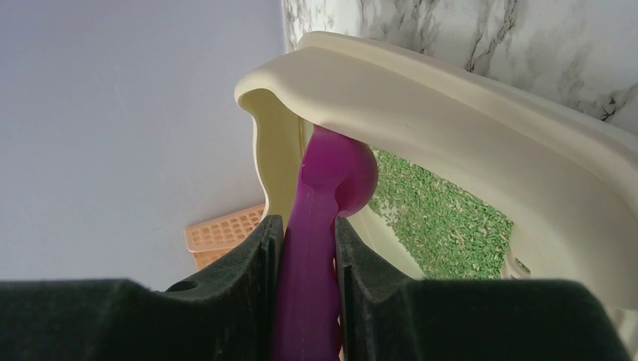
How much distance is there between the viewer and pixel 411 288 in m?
0.034

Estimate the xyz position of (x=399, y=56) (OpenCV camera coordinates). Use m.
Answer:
(0.047, -0.076, 0.195)

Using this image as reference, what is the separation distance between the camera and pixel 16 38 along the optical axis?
457 mm

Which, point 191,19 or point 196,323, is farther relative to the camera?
point 191,19

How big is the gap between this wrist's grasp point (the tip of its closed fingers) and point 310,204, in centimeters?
0.9

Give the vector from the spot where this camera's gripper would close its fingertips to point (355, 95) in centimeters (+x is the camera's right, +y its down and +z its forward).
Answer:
(2.5, -6.8, 3.7)

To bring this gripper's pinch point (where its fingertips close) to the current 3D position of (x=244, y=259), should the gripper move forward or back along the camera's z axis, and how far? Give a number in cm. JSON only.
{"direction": "back", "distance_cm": 5.6}

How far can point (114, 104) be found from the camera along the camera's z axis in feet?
1.776

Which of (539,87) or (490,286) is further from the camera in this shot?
(539,87)

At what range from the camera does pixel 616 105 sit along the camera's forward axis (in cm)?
17.2

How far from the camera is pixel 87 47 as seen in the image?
0.493 metres

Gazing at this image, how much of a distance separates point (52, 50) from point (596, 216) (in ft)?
2.126

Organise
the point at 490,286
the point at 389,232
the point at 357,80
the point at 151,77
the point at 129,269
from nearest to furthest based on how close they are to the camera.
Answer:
the point at 490,286, the point at 357,80, the point at 389,232, the point at 151,77, the point at 129,269

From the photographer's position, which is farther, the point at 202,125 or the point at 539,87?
the point at 202,125

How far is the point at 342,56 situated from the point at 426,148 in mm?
122

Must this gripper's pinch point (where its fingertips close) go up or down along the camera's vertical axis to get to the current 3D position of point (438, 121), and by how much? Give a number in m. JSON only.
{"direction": "up", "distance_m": 0.047}

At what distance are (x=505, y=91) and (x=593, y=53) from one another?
0.077 metres

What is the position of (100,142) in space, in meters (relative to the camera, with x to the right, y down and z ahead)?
(-0.380, -0.069, 0.558)

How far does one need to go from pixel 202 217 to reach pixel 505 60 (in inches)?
25.20

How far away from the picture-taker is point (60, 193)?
567 mm

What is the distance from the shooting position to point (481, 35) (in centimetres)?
23.5

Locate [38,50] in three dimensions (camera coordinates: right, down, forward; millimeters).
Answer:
(-412, -193, 472)

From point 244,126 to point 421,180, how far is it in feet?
1.398

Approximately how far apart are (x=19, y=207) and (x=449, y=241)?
2.236 ft

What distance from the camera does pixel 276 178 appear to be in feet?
1.321

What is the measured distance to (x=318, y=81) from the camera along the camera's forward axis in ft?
0.701

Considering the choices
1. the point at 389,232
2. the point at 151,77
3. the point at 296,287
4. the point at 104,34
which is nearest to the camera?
the point at 296,287
